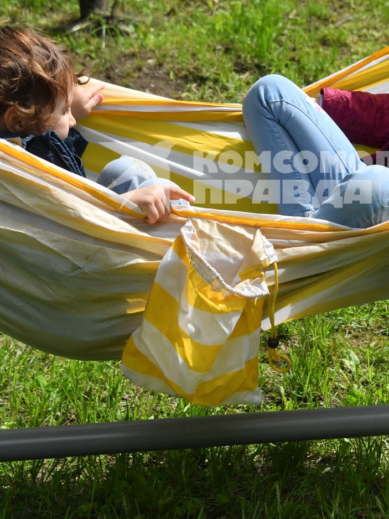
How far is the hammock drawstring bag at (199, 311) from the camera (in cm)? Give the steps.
Edges: (202, 218), (202, 405)
Actual span ~ 32.9 cm
Apparent span = 405 - 218 = 187 px
Focal length ~ 840 px
Depth = focal length * actual span / apparent span = 840 * 32.9 / 187 = 147.8 cm
